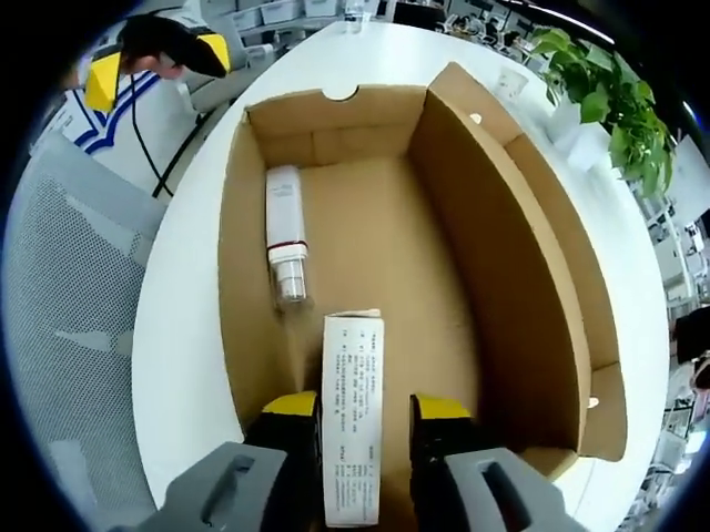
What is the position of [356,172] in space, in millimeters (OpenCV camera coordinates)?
(-9, -109, 208)

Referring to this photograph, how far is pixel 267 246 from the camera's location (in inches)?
5.95

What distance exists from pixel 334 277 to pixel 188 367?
0.483 ft

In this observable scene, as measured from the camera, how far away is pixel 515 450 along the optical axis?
10.3cm

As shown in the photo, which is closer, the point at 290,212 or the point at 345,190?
the point at 290,212

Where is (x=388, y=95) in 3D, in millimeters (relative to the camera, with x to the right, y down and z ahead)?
(19, -153, 144)

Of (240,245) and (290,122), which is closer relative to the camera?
(240,245)

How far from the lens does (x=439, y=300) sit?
17.7 cm

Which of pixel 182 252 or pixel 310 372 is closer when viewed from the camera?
pixel 310 372

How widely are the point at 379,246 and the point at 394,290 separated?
38 millimetres

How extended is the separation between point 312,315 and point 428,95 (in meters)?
0.205

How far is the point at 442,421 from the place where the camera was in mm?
77

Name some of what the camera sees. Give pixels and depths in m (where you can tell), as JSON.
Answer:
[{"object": "box", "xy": [444, 255], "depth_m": 0.189}, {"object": "grey mesh chair", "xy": [67, 333]}, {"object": "white printed carton", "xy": [353, 377], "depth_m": 0.094}, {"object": "white tube", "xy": [284, 233], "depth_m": 0.154}]

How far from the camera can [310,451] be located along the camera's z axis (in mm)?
63

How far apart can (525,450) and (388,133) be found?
275mm

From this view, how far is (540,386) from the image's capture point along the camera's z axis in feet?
0.344

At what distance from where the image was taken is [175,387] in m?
0.138

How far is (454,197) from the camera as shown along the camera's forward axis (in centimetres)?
16.7
